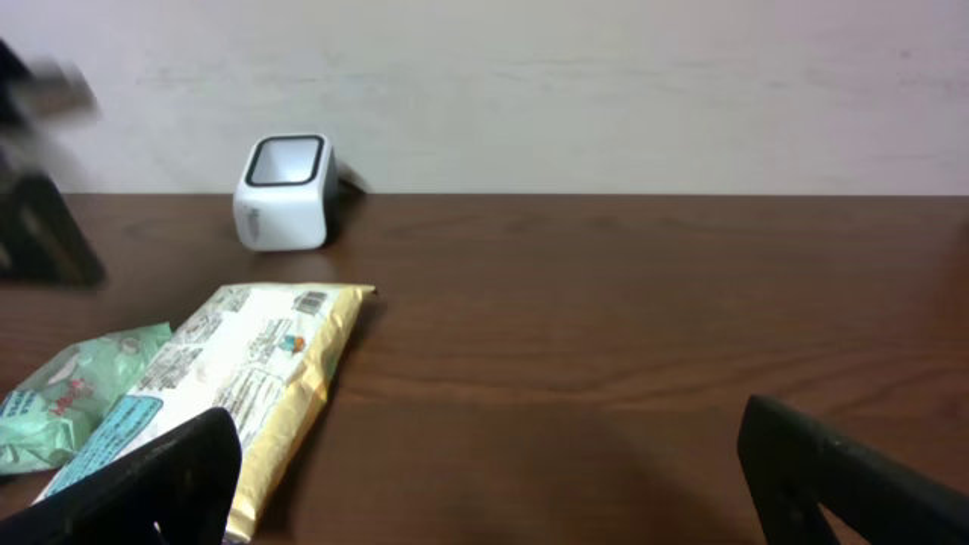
**Question:** Along the approach direction, how far must the gripper still advance to reach the green packet? (Unit: centimetres)
**Answer:** Around 14.3cm to go.

**Question:** Align with the green packet: left or right?
**Answer:** For the green packet, it's left.

